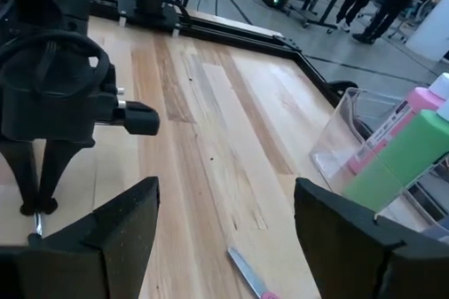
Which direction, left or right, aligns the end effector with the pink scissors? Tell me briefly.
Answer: Pretty sure it's right.
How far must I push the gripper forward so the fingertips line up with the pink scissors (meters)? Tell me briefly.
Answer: 0.096 meters from the fingertips.
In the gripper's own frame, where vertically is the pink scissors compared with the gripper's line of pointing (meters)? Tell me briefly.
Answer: Approximately 0.152 meters down.
